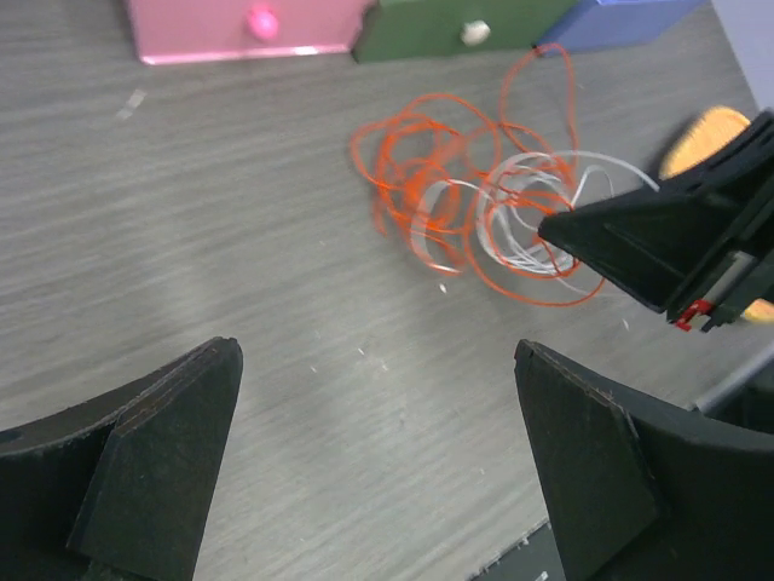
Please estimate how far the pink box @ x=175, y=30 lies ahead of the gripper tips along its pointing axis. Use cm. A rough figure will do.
22 cm
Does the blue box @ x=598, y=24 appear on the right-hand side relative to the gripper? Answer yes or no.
yes
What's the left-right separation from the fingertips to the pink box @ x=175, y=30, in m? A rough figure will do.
0.12 m to the left
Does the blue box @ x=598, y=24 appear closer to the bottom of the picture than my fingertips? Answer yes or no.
no
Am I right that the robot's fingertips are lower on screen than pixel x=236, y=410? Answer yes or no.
no
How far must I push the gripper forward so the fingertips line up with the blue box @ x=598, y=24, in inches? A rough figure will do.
14 in
